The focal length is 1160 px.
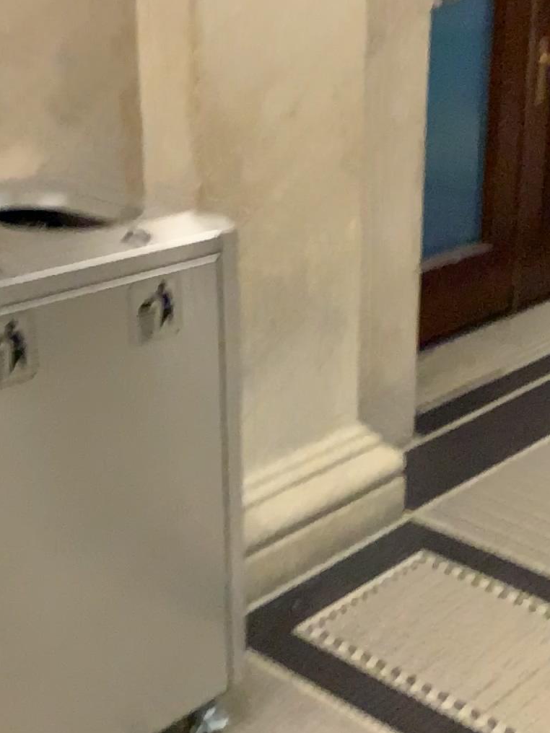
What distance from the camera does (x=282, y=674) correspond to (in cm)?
245

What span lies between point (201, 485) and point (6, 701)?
47 centimetres

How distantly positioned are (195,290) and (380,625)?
1080mm

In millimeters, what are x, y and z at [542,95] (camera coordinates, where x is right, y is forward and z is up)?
(1082, 4620, 1095)

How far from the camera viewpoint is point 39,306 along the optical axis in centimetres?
166

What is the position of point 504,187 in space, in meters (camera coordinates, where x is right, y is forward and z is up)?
(0.91, 4.55, 0.71)

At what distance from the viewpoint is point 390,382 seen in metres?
3.41

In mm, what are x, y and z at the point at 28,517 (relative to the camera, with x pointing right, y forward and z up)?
(-367, 1742, -225)

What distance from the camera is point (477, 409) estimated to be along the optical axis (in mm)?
3788

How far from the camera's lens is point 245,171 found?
247cm

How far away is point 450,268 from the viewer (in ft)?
14.6

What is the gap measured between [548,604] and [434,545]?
1.20 ft

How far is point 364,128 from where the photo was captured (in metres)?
3.03

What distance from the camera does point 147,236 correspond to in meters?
1.87

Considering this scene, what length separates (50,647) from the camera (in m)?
1.83
